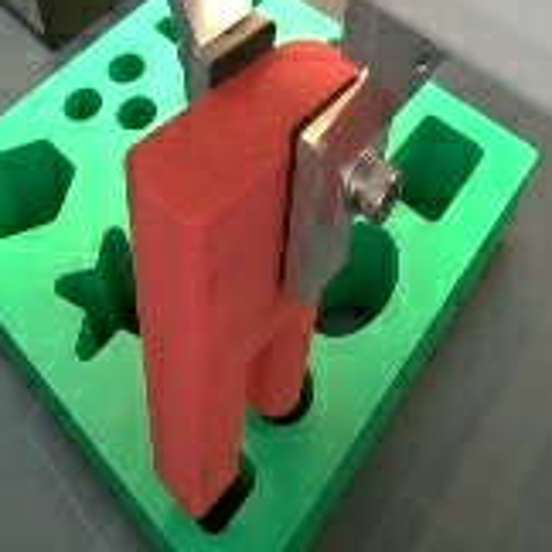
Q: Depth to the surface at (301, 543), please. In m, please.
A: 0.212
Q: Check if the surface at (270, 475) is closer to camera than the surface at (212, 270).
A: no
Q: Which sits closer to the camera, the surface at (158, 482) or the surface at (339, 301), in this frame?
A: surface at (158, 482)
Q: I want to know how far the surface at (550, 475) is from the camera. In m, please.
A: 0.254
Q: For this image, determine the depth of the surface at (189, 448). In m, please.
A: 0.148
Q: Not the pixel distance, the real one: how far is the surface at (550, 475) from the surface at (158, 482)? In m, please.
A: 0.183
